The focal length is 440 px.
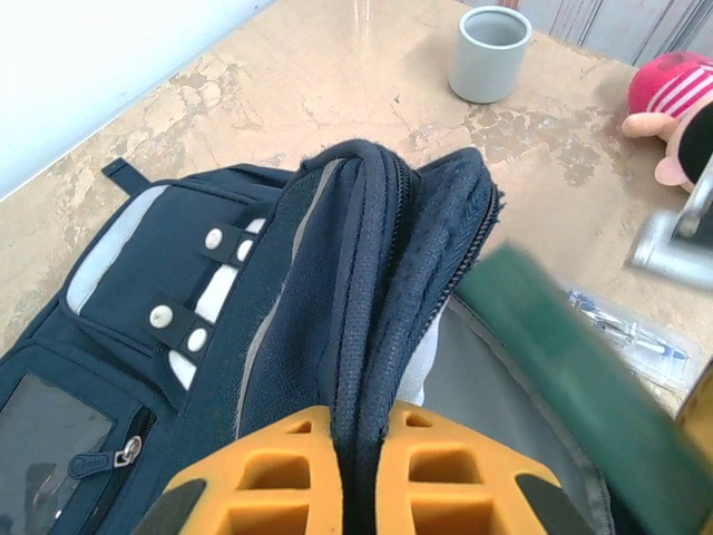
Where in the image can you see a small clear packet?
(630, 329)

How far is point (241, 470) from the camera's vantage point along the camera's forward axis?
65 millimetres

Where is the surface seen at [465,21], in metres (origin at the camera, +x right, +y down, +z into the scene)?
(0.119, -0.256, 0.453)

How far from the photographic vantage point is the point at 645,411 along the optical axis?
156 mm

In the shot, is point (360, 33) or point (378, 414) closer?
point (378, 414)

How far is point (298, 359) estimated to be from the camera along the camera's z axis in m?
0.119

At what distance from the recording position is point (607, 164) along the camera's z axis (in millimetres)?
450

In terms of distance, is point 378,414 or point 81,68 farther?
point 81,68

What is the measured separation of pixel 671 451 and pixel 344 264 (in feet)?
0.476

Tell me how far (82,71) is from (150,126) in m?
0.108

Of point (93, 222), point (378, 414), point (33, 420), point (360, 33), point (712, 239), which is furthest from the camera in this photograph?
point (360, 33)

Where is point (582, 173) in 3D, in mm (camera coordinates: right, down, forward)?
(237, -94, 445)

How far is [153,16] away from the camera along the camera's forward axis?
0.529m

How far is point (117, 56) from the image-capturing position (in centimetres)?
51.9

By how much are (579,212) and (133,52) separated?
54.8cm

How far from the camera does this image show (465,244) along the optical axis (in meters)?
0.085

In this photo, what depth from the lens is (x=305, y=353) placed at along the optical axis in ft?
0.390

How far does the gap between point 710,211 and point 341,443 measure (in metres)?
0.166
